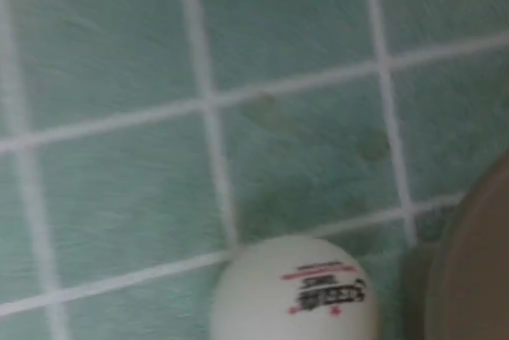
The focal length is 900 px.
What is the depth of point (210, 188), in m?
0.240
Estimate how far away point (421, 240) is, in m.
0.250
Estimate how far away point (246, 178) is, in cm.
24.1
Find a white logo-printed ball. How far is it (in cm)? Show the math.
Location: (294, 305)
Opposite edges: (210, 320), (379, 320)
Size in the image = 379 - 210 = 169 px
Real size ≈ 4.0 cm
Distance from the camera = focal length · real size / size in the image = 900 · 4.0 / 169 = 21.3 cm
